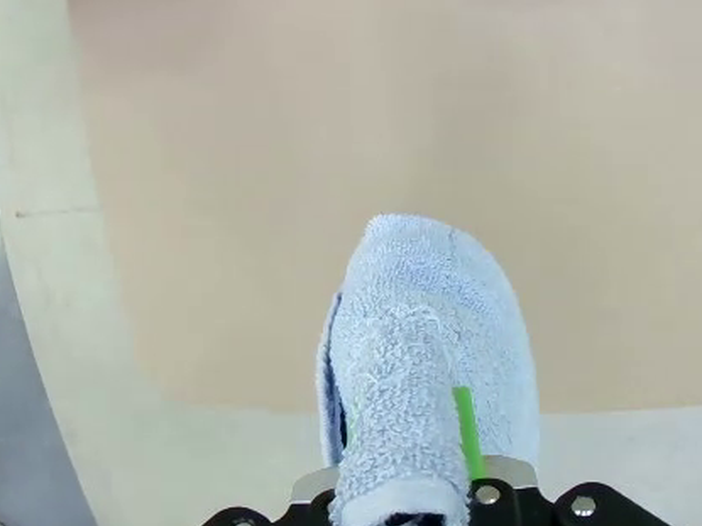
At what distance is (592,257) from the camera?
0.47m

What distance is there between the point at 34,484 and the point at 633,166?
2398 millimetres

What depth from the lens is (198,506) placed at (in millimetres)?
1867

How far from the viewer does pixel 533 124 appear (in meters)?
0.44

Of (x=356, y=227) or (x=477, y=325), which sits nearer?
(x=477, y=325)

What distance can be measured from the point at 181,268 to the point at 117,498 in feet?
5.83

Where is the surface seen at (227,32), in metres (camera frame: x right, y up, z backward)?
(-0.100, 0.186, -0.464)

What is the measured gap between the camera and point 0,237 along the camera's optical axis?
1.68 m

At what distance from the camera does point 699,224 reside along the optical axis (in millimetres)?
438

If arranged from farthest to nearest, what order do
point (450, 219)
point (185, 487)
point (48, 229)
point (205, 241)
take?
point (185, 487), point (48, 229), point (205, 241), point (450, 219)

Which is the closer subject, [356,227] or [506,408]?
[506,408]

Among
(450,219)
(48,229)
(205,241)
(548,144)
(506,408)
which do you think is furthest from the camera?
(48,229)

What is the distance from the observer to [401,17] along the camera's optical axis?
0.43 m

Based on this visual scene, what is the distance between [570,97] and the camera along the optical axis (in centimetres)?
42.9

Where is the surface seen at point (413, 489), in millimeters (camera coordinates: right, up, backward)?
(11, -38, -98)

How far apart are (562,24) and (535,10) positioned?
0.074 feet

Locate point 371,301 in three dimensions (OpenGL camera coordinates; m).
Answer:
(0.005, -0.010, -0.164)

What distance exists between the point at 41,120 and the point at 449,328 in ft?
5.43

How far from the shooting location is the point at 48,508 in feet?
6.92

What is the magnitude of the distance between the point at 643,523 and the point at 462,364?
7.0 cm

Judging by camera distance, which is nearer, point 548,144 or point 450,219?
point 548,144

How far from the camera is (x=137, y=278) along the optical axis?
56.1 centimetres

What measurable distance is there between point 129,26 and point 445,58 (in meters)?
0.27
